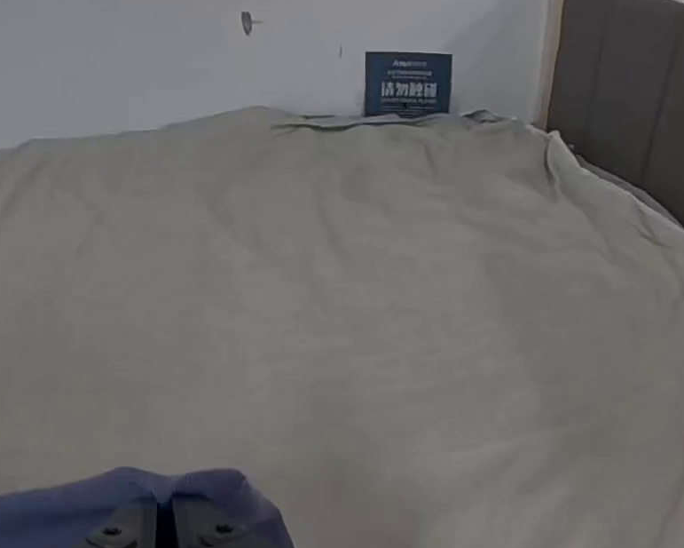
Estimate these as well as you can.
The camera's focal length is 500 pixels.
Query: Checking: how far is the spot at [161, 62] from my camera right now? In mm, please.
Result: 863
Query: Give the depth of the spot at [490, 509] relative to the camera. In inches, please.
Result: 12.6
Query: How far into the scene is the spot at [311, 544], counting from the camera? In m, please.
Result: 0.294
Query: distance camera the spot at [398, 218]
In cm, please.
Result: 60.8
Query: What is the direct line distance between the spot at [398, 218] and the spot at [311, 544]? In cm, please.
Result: 40.1
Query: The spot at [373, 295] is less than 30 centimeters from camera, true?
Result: Nope.
